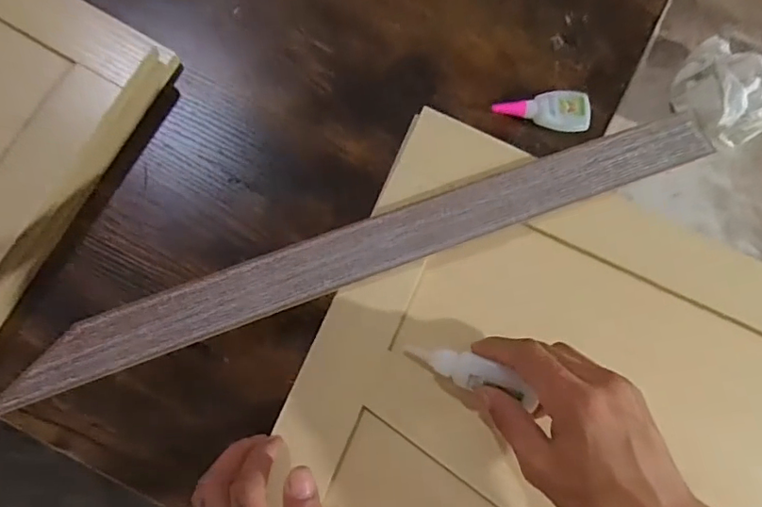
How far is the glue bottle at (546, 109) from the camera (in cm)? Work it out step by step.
Opposite edges: (491, 111), (591, 111)
Physical size ~ 10.1 cm
Apparent size = 591 - 491 = 100 px
Focal length ~ 540 px
Distance from the camera = focal length * physical size / apparent size = 540 * 10.1 / 100 = 54.5 cm
